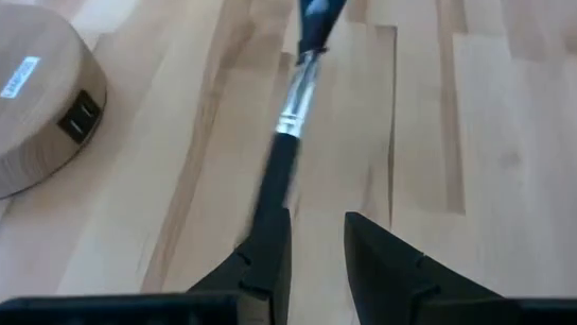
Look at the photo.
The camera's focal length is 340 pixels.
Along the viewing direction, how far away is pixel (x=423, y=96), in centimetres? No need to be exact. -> 24 cm
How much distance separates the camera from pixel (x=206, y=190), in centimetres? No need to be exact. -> 21 cm
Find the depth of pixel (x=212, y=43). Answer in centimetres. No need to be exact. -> 27 cm
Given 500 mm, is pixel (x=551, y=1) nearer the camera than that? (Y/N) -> Y
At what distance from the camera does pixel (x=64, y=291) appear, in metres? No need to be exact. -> 0.18 m
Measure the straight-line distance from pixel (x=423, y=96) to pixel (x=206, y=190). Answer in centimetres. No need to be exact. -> 16 cm
